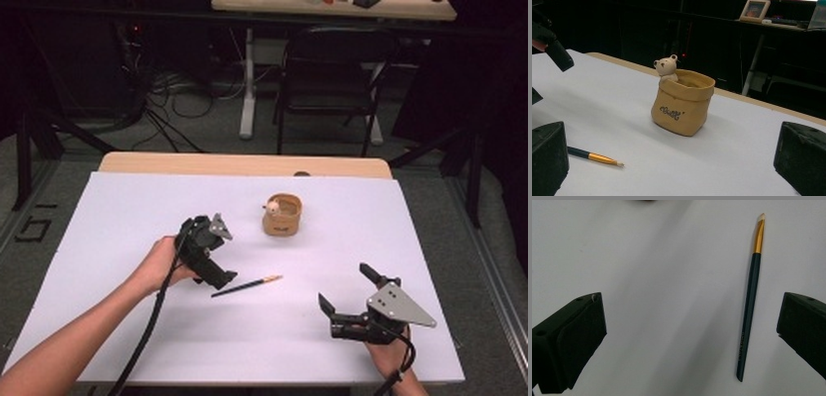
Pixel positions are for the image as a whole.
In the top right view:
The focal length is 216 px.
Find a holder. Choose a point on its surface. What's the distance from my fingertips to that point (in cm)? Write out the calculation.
Where the fingertips would meet: pixel (669, 127), depth ≈ 11.2 cm
Holder: pixel (683, 109), depth ≈ 29.1 cm
Ahead = object depth − fingertip depth = 29.1 − 11.2 = 17.9 cm
Right of the fingertips ≈ 3.3 cm
Down from the fingertips ≈ -1.5 cm
Total distance = √(ahead² + right² + down²) = √(17.9² + 3.3² + (-1.5)²) = 18.3 cm
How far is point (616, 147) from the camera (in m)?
0.277
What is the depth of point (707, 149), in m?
0.292
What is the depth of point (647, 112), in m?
0.368
